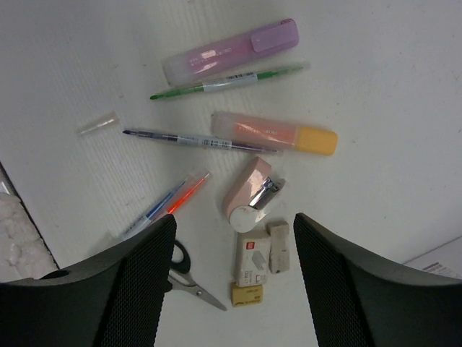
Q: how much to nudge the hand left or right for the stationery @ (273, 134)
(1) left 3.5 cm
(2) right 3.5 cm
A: (2)
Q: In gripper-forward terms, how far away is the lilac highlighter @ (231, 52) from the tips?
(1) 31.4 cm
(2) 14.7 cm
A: (2)
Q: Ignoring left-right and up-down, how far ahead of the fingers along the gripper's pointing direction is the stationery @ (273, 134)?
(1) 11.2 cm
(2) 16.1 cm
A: (1)
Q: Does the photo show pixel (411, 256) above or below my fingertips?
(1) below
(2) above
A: (1)
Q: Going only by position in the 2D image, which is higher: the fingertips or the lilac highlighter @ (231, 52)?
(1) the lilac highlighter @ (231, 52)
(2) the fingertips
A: (1)
